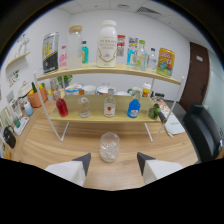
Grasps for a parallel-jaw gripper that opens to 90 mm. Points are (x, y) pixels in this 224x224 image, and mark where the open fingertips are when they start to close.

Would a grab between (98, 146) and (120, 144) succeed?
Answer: Yes

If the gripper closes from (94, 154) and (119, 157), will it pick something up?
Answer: No

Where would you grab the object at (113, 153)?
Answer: [[97, 143], [122, 145]]

